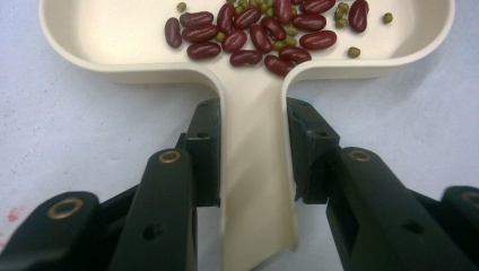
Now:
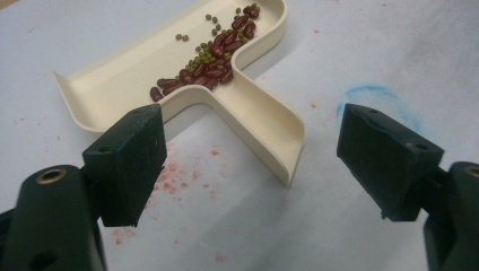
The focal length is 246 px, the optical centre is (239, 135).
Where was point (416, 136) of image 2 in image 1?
on the gripper
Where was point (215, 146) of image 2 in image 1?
hidden
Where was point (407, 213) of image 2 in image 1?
on the gripper
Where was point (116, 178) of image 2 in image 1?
on the gripper
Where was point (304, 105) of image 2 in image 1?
hidden
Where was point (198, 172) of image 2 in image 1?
hidden
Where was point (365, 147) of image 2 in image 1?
on the gripper
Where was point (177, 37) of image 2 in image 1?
out of view
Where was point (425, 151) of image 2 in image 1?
on the gripper
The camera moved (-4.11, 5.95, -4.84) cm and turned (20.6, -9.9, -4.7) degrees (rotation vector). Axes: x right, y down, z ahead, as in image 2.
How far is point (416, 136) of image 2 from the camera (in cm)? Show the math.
Same point in image 1: it moves with the camera, so can't triangulate
Estimated depth ≈ 7.6 cm
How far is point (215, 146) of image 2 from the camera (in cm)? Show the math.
Same point in image 1: hidden, so can't triangulate
Estimated depth ≈ 15.3 cm
